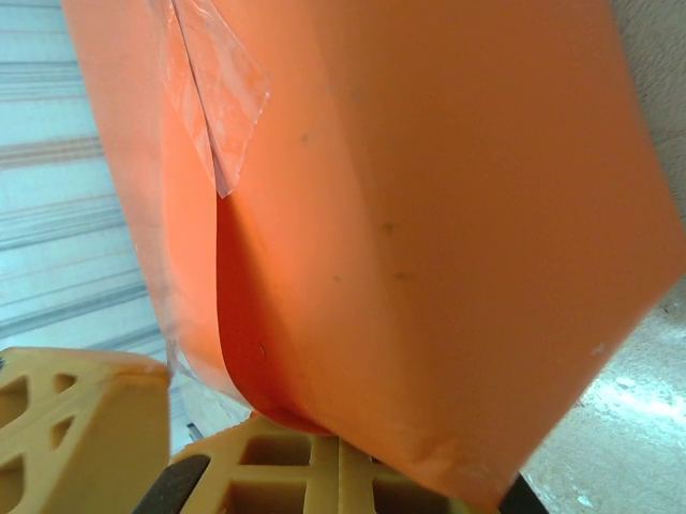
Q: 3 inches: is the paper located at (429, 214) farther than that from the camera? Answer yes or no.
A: No.
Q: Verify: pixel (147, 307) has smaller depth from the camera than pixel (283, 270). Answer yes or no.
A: No.
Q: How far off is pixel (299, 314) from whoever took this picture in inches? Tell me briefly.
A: Close to 2.4 inches.
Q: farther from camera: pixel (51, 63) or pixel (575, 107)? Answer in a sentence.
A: Pixel (51, 63) is more distant.
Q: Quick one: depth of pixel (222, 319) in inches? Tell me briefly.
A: Somewhere near 2.8 inches.
